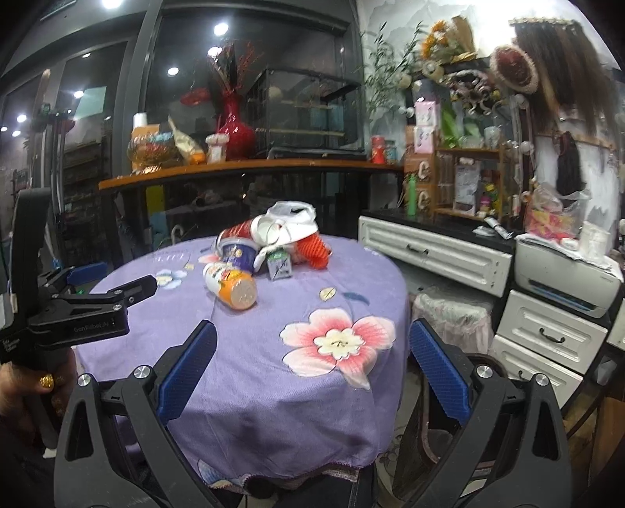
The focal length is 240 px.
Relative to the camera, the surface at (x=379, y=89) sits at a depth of 1.268 m.
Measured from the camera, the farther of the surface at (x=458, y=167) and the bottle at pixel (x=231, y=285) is the surface at (x=458, y=167).
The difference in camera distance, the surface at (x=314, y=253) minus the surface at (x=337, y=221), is -1.423 m.
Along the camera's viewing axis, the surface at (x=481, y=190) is 0.836 m out.
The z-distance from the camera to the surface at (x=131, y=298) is 0.144 m.
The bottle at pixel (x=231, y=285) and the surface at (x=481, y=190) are 1.038 m apart.
